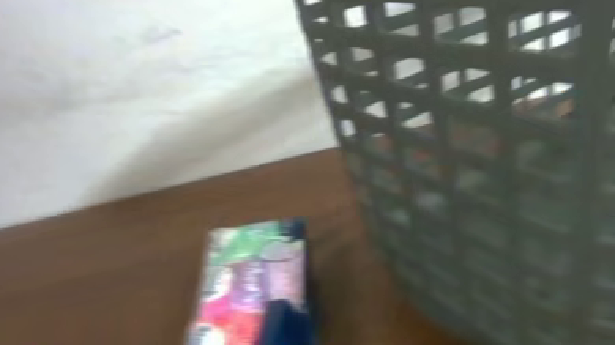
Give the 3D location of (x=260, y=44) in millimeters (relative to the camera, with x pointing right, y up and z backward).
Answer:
(-49, 139, -575)

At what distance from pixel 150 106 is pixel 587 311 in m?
0.498

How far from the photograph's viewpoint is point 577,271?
0.191m

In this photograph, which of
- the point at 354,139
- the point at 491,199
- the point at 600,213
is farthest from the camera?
the point at 354,139

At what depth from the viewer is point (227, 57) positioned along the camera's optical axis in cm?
57.6

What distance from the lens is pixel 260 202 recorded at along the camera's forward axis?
1.783ft

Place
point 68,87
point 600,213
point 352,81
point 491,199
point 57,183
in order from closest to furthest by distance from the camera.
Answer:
point 600,213
point 491,199
point 352,81
point 68,87
point 57,183

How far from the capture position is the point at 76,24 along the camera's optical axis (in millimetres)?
540

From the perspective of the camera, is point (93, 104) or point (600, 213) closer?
point (600, 213)

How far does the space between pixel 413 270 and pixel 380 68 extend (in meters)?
0.138

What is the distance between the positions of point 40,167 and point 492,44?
555 mm

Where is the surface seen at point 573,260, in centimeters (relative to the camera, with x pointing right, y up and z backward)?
(10.4, -3.5, -19.0)

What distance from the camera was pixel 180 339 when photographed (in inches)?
14.97

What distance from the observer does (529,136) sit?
0.579 ft

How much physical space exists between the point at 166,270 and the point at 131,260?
46 millimetres

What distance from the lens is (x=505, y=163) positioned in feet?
0.638

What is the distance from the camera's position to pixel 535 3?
0.148 meters

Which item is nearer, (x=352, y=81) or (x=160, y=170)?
(x=352, y=81)

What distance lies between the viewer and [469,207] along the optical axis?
0.745 ft

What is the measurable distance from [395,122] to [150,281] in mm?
302

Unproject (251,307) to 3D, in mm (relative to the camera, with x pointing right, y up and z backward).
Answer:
(-32, -80, -303)

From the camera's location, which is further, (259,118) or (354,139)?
(259,118)

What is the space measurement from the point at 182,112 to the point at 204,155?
0.056 meters
